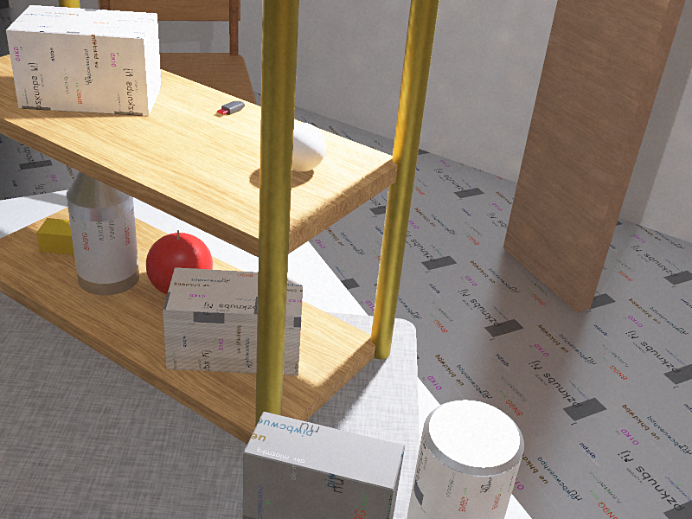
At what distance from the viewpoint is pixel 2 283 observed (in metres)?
0.85

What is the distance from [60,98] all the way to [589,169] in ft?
5.61

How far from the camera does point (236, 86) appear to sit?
235.5 centimetres

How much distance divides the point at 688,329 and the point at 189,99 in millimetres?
1943

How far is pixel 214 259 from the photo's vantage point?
90.7 cm

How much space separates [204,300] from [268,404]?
0.428ft

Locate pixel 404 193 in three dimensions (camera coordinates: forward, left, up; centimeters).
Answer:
(70.7, -5.1, 5.8)

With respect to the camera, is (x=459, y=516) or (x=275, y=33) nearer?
(x=275, y=33)

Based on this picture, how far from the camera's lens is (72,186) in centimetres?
79.1

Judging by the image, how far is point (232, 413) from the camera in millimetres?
714

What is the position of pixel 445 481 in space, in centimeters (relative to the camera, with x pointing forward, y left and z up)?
(57.3, -7.0, -15.7)

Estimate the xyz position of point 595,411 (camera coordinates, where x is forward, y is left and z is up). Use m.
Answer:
(2.005, -0.619, -0.377)

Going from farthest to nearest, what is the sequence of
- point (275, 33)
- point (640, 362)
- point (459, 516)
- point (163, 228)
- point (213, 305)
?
point (640, 362) > point (163, 228) > point (213, 305) > point (459, 516) > point (275, 33)

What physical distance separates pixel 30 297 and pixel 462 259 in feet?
6.01

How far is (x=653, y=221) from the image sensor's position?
9.040ft

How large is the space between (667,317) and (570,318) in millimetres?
297

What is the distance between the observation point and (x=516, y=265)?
252.3 cm

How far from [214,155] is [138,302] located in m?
0.23

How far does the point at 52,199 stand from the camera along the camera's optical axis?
40.16 inches

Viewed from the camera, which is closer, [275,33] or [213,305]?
[275,33]

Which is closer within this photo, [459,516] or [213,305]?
[459,516]

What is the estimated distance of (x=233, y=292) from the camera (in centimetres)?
74.1

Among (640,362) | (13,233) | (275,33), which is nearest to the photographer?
(275,33)
